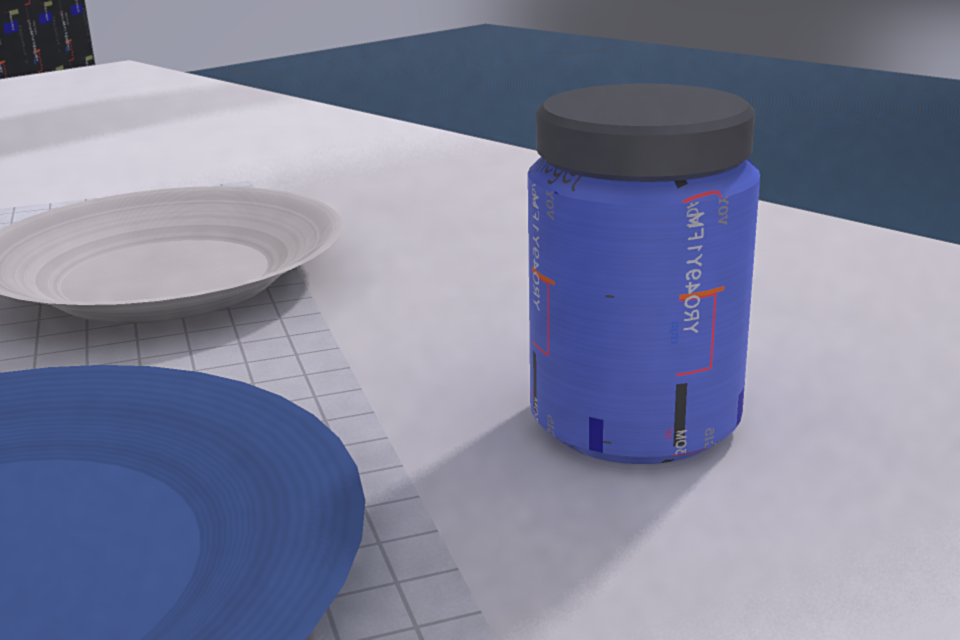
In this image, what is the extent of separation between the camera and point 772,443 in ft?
1.097

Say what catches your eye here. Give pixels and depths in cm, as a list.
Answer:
- plate (162, 251): 50.4 cm

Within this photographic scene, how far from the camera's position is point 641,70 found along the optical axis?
4938mm

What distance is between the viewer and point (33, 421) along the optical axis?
33.9 centimetres

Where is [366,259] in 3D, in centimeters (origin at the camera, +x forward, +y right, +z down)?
(49.9, -5.2, -2.8)

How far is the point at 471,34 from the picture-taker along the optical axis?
609.5 cm

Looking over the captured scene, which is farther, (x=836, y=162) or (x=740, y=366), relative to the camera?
(x=836, y=162)

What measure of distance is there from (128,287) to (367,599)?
243mm

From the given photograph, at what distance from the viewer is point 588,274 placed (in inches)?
11.84

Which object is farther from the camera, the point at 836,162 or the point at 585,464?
the point at 836,162

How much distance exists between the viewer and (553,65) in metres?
5.119

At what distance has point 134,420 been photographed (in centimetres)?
33.7

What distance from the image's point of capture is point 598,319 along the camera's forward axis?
0.304m

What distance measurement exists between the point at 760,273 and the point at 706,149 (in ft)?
0.634

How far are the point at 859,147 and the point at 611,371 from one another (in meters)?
3.519

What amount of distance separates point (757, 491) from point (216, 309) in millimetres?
235

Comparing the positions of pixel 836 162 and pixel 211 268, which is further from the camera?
pixel 836 162

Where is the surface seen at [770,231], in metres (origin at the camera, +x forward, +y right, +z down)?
(0.520, 0.139, -0.042)
